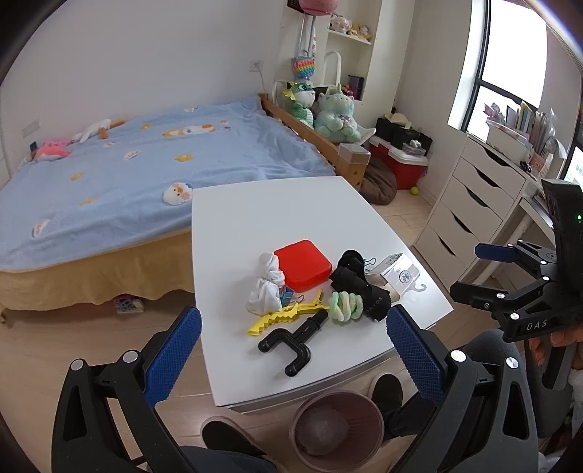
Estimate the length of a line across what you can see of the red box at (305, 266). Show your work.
Physical span ≈ 6.7 cm
Opposite edges: (297, 242), (313, 288)
Apparent span = √((313 − 297)² + (288 − 242)²) = 49 px
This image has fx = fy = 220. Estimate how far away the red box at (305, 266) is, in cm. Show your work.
Distance from the camera = focal length × physical span / apparent span = 220 × 6.7 / 49 = 30.1 cm
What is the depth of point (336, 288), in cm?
25.6
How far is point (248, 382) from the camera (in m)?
0.190
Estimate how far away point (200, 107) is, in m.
1.106
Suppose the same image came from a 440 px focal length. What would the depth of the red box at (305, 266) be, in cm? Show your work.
Distance from the camera = focal length × physical span / apparent span = 440 × 6.7 / 49 = 60.2 cm
